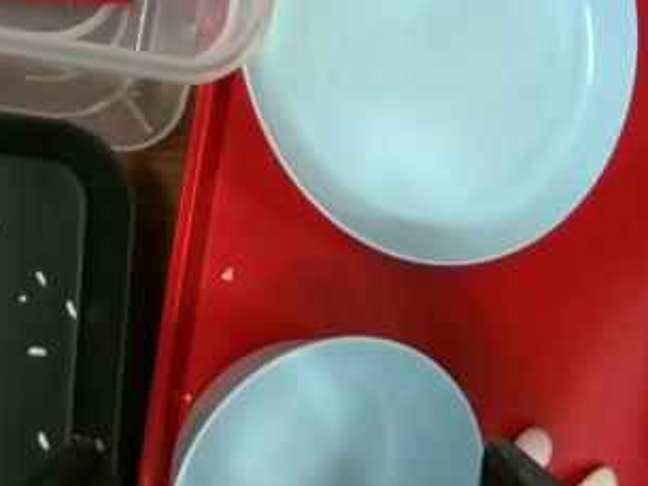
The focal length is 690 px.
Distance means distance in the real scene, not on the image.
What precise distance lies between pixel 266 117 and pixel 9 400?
13.3 cm

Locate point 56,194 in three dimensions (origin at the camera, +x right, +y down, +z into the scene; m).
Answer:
(-0.091, -0.017, 0.231)

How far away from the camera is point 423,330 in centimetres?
29.8

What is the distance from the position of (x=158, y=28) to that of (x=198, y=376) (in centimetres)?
12.7

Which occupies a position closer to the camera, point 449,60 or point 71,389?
point 71,389

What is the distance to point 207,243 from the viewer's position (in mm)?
255

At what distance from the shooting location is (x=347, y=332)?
283 millimetres

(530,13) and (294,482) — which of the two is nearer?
(294,482)

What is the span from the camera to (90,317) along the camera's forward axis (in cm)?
23.8

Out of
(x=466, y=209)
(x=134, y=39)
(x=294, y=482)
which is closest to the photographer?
(x=134, y=39)

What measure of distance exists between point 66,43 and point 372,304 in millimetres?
181

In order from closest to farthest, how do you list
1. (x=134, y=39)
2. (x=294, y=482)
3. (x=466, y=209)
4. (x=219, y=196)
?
(x=134, y=39), (x=219, y=196), (x=294, y=482), (x=466, y=209)

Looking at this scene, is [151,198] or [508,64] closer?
[151,198]

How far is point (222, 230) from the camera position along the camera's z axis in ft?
0.844

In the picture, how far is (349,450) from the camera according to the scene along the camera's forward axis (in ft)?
0.938

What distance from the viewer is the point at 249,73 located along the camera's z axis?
24.5 cm

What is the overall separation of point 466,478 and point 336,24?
188mm

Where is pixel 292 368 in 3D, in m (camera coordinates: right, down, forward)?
(-0.013, 0.048, 0.268)

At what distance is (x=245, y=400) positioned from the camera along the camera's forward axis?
10.36 inches

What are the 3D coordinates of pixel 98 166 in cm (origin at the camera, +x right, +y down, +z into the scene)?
(-7.1, -2.4, 21.5)

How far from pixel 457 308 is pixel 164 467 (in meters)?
0.139

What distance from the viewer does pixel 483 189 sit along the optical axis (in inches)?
11.96

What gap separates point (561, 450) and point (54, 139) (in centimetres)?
27.1
